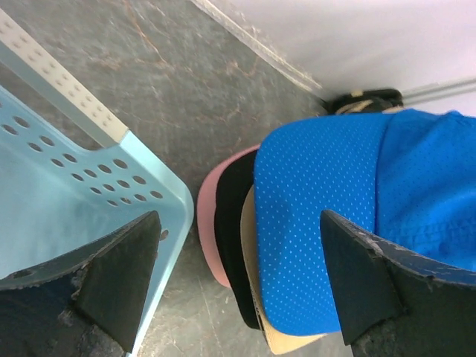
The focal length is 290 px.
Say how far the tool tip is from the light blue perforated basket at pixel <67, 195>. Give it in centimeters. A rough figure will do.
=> roughly 13 centimeters
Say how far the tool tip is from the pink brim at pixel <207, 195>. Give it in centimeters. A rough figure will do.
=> roughly 16 centimeters
